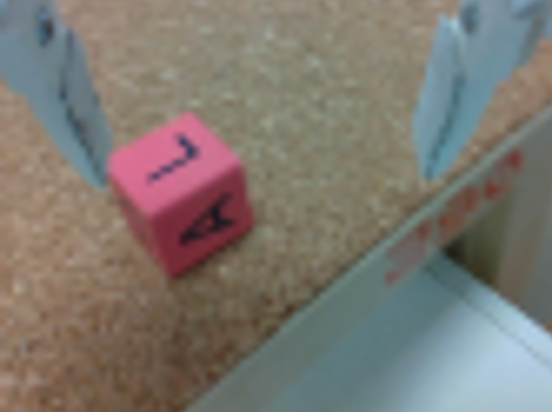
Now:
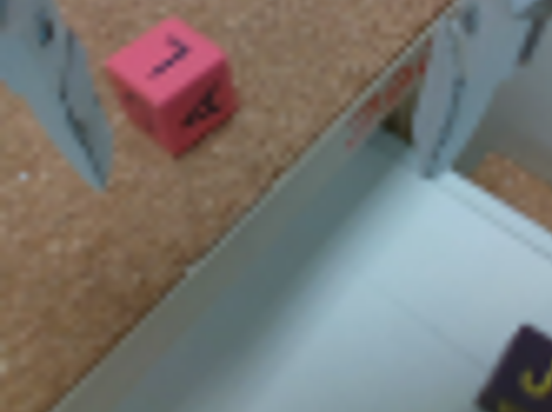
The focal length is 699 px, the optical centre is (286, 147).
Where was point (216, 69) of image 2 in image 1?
[228, 177]
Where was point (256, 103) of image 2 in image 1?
[278, 220]
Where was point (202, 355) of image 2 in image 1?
out of view
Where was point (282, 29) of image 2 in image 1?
[322, 135]
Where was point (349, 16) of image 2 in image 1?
[403, 125]
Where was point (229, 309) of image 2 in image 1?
out of view
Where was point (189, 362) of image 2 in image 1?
out of view
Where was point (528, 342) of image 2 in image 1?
out of view
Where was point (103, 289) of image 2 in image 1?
out of view
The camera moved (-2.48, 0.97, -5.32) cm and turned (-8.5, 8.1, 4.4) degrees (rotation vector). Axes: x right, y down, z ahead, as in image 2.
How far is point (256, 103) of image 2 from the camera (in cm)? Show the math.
In image 1: (278, 220)
Lens distortion: small
Without the rotation = (278, 220) rotated by (8.5, -8.1, -4.4) degrees = (180, 120)
Parallax in x = 180 - 256 = -76 px
Pixels from centre = 180 - 286 = -106 px
Depth = (focal length · move right - pixels from centre · move ahead) / parallax = (699 · (-2.48) - (-106) · (-5.32)) / (-76) = (-1733.52 - 563.92) / (-76) = -2297.44 / (-76) = 30.2 cm
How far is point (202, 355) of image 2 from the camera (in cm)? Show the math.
In image 1: out of view, so can't triangulate
Depth by eye ≈ 35.9 cm
